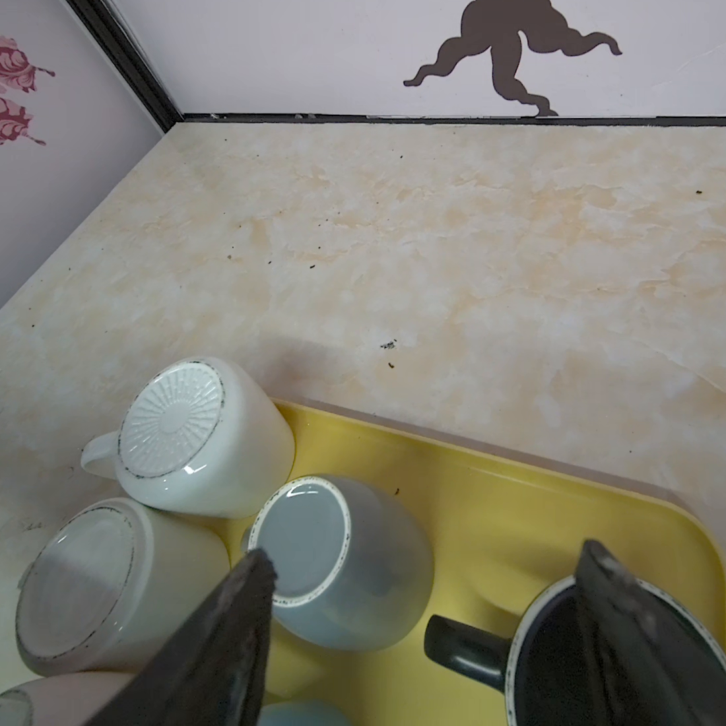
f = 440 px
Query: Would moving the handle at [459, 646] a bit to the left, as the camera sees it, bring it sideways closer to the mug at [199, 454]?
Result: yes
Query: If the handle is dragged toward the mug, which side of the handle trails, left or right?
Result: right
Query: If the image were displayed upside down on a monitor, which of the handle or the mug would a viewer see further up the screen?
Result: the handle
